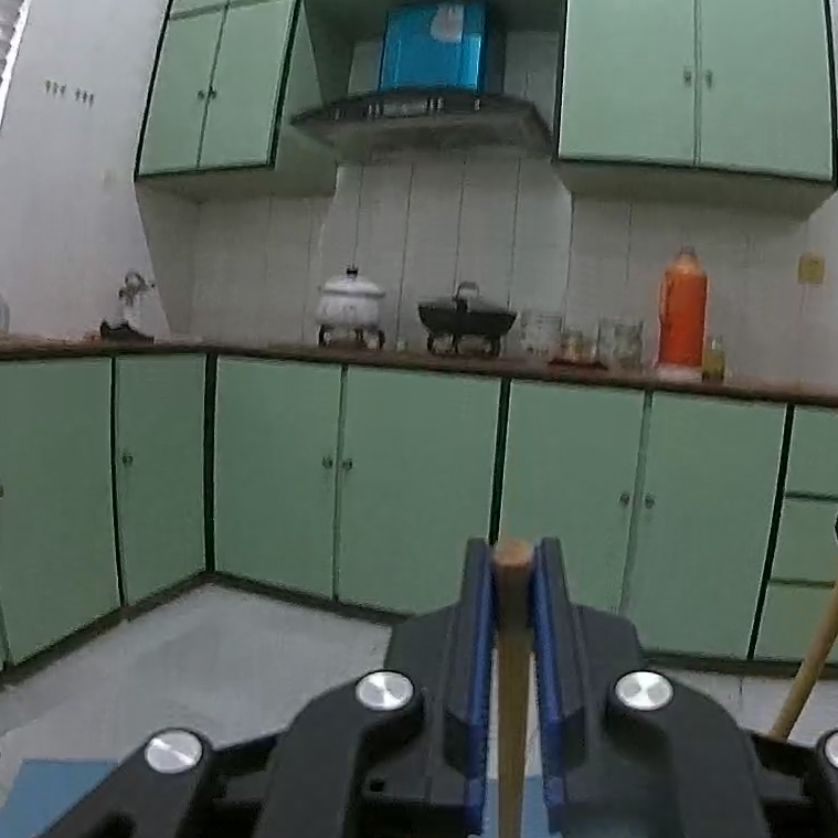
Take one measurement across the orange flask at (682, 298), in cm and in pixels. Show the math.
True span ≈ 34.1 cm
Opposite edges: (678, 373), (686, 247)
Span in pixels = √((686 − 678)² + (373 − 247)²) = 126 px
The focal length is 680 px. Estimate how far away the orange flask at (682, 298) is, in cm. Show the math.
Distance from the camera = focal length × true span ÷ span in pixels = 680 × 34.1 ÷ 126 = 184.0 cm
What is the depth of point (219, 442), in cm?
199.4
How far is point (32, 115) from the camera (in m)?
1.619
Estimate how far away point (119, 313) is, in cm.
215.8
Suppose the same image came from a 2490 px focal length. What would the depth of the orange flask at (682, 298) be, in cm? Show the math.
Distance from the camera = focal length × true span ÷ span in pixels = 2490 × 34.1 ÷ 126 = 673.9 cm
